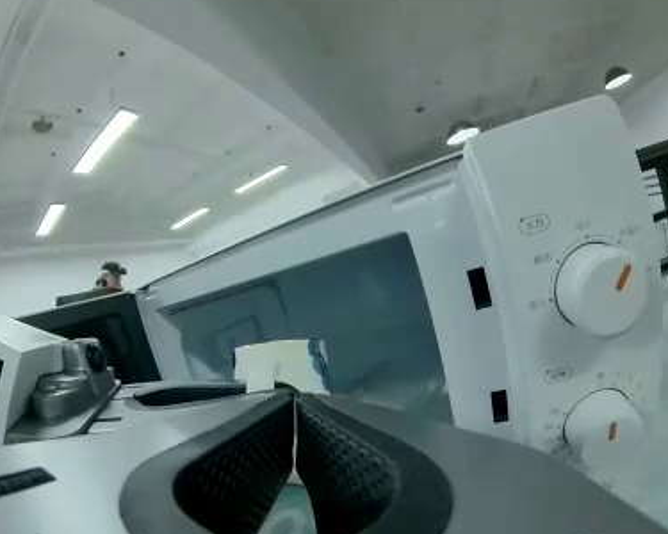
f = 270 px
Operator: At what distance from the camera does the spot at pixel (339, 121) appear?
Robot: 8.8 feet
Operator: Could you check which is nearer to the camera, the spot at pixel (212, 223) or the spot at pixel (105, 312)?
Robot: The spot at pixel (105, 312)
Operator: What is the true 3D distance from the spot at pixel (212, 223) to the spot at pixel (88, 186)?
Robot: 8.7 feet
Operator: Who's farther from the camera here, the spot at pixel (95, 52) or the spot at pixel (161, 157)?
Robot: The spot at pixel (161, 157)
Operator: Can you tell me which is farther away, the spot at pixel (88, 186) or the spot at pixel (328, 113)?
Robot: The spot at pixel (88, 186)
